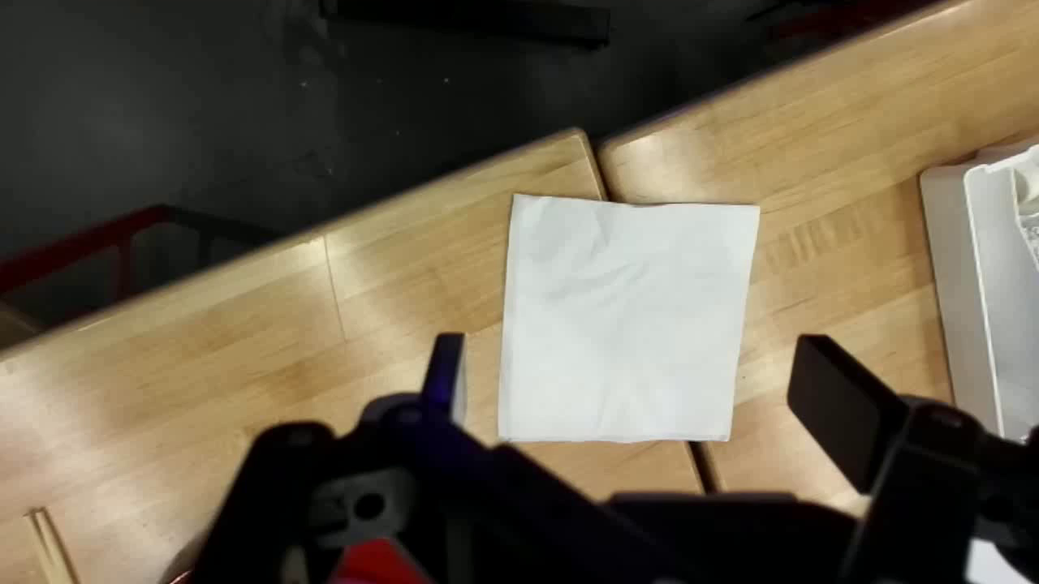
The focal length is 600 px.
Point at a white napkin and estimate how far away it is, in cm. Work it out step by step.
Position in the image: (629, 324)
Endpoints: (503, 318), (743, 329)
Size in pixels = sqrt((743 - 503)^2 + (329 - 318)^2) = 240 px
Real size: about 16.6 cm
Distance from the camera = focal length * real size / size in pixels = 600 * 16.6 / 240 = 41.5 cm
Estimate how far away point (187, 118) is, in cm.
99.8
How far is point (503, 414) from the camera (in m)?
0.398
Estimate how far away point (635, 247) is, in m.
0.388
